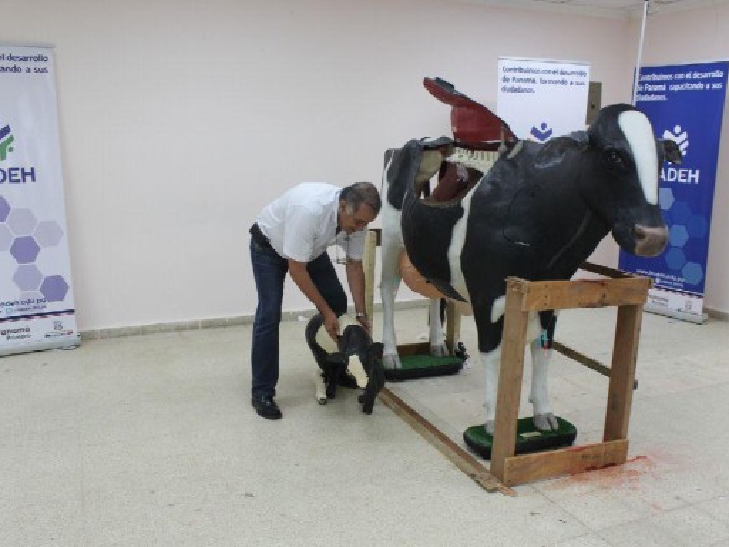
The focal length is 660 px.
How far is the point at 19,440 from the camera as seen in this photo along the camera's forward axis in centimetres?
294

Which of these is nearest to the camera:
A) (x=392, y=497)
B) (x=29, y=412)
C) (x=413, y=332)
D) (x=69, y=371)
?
(x=392, y=497)

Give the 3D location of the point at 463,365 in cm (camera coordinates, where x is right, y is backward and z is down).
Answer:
(58, -388, 54)

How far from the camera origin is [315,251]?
120 inches

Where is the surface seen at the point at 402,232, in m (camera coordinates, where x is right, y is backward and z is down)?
(0.19, -3.32, -0.20)

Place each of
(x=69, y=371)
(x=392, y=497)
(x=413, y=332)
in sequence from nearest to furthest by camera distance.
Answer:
(x=392, y=497)
(x=69, y=371)
(x=413, y=332)

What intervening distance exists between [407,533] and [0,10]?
3.71 metres

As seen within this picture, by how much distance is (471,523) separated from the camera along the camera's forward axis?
234 cm

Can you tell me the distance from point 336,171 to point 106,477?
2850 millimetres

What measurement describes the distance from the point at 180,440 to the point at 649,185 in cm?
220

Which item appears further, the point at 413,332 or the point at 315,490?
the point at 413,332

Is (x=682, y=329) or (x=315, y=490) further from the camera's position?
(x=682, y=329)

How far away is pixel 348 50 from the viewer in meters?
4.71

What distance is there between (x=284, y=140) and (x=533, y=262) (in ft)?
8.55

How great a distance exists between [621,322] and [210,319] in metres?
2.97

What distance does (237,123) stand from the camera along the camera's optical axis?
4.51 meters

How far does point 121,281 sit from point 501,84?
301 cm

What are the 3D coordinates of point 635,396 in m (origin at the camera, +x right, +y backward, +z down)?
(1.45, -3.54, 0.66)

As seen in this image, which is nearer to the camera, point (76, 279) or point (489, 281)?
point (489, 281)

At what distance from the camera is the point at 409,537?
2246mm

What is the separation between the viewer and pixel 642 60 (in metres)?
5.65

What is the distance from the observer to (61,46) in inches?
159

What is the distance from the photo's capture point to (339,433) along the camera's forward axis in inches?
120
